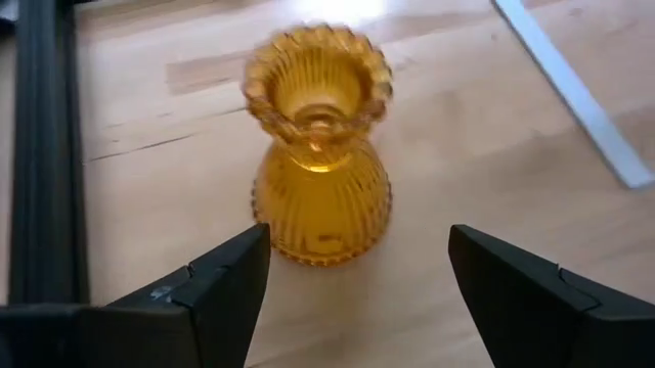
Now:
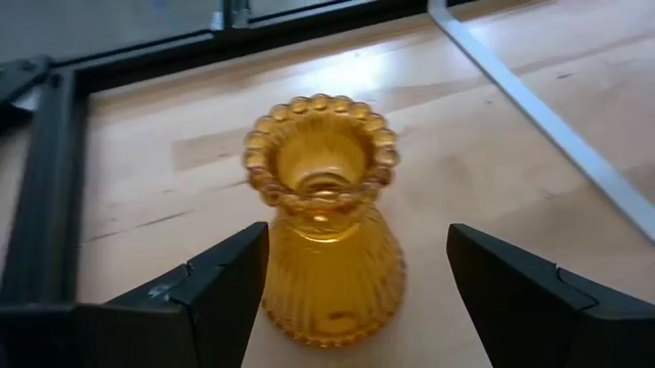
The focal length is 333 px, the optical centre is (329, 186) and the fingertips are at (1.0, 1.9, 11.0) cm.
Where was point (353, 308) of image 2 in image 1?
[341, 232]
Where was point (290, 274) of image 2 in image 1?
[284, 199]
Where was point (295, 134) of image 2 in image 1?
[294, 65]
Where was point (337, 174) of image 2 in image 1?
[333, 106]
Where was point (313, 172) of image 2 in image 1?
[310, 103]
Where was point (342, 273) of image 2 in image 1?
[334, 201]
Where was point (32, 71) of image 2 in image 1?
out of view
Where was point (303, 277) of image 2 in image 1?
[296, 202]
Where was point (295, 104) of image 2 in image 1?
[295, 34]
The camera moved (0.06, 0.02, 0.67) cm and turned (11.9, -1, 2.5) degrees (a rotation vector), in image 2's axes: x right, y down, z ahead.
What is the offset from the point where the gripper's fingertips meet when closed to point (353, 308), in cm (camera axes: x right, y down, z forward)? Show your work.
Match in image 1: (341, 232)
Lens distortion: small
With the camera's turn undone = (341, 232) rotated by (-11.9, 1, -2.5) degrees = (351, 305)
Shift in y = 305 - 308 = -3 px, too small to triangulate
Depth ≈ 13.1 cm
Right of the camera = (x - centre x) * depth / focal length = (353 - 329) * 13.1 / 333 = 0.9 cm
Down from the camera = (y - centre y) * depth / focal length = (308 - 186) * 13.1 / 333 = 4.8 cm
From the fingertips = (right, down, depth) - fingertips = (0.9, 4.8, 13.1) - (1.0, 1.9, 11.0) = (-0.1, 2.9, 2.1) cm
If I closed now, would that point be between the fingertips? no
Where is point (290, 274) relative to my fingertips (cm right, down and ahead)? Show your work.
Match in image 1: (284, 199)
Lens distortion: small
With the camera's turn undone = (284, 199) rotated by (-11.9, 1, -2.5) degrees = (291, 272)
Shift in y = 272 - 274 = -2 px, too small to triangulate
Depth ≈ 12.7 cm
Right of the camera = (x - centre x) * depth / focal length = (290 - 329) * 12.7 / 333 = -1.5 cm
Down from the camera = (y - centre y) * depth / focal length = (274 - 186) * 12.7 / 333 = 3.4 cm
From the fingertips = (right, down, depth) - fingertips = (-1.5, 3.4, 12.7) - (1.0, 1.9, 11.0) = (-2.5, 1.5, 1.7) cm
If I closed now, would that point be between the fingertips? no
